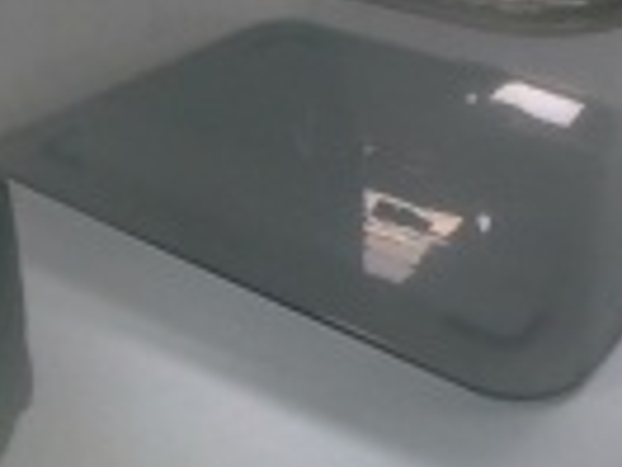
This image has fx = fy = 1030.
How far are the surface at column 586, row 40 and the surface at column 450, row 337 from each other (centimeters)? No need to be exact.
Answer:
8 cm.
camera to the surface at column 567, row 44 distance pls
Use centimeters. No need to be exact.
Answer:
19 cm.
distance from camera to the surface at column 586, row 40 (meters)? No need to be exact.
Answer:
0.19 m.
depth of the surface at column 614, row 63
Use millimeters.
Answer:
198 mm.
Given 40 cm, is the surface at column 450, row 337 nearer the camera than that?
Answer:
Yes.
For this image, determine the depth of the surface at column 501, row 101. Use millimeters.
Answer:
201 mm.
